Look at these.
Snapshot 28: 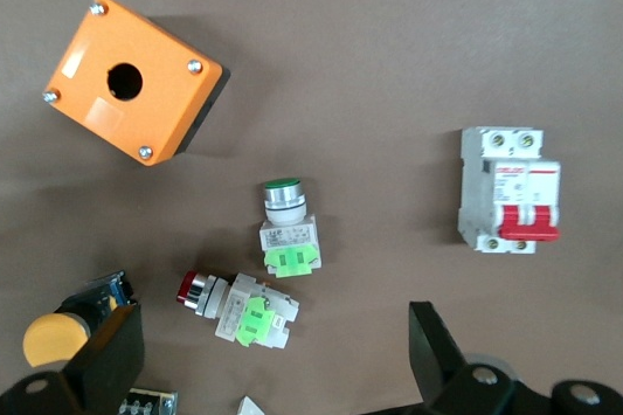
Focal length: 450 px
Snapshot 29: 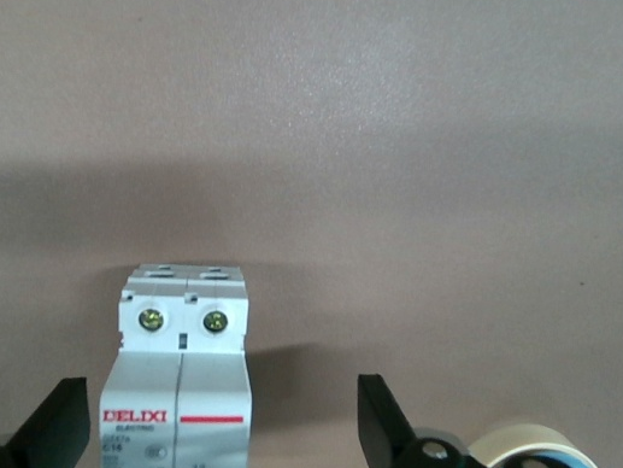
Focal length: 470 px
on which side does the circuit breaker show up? left
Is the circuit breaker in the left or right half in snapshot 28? right
